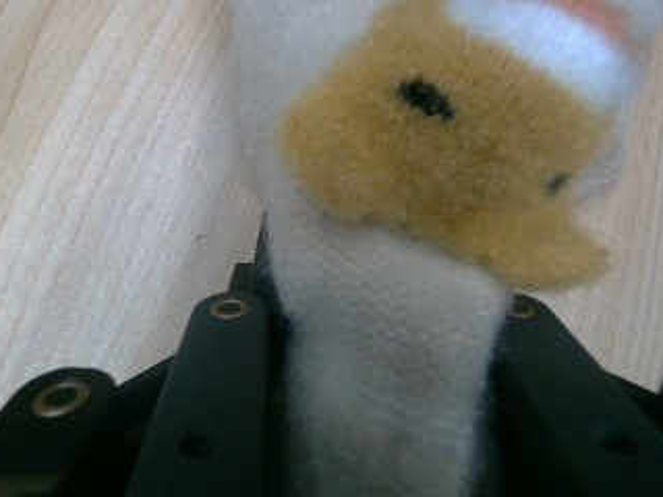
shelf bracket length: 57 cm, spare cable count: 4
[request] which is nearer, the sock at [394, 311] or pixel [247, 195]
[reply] sock at [394, 311]
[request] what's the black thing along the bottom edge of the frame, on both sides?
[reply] the gripper's fingers
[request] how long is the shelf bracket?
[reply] 57 cm
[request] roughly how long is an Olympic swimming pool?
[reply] 50 metres
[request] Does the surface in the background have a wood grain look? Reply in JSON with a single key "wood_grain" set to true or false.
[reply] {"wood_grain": true}
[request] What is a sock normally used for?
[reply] It's worn on the foot to keep it warm and comfortable.
